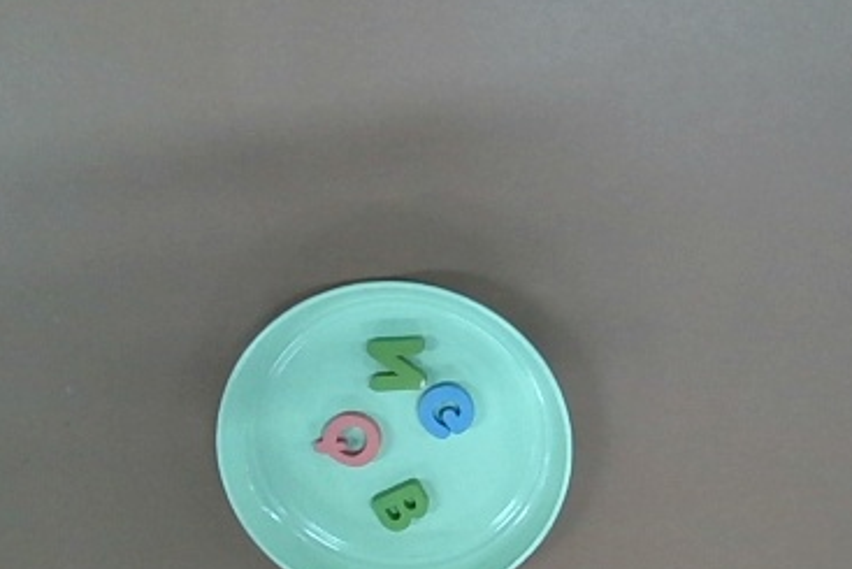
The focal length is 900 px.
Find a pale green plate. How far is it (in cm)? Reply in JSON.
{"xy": [493, 479], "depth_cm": 53.1}
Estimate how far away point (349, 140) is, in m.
0.477
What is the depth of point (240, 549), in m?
0.547
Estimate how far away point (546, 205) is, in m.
0.487
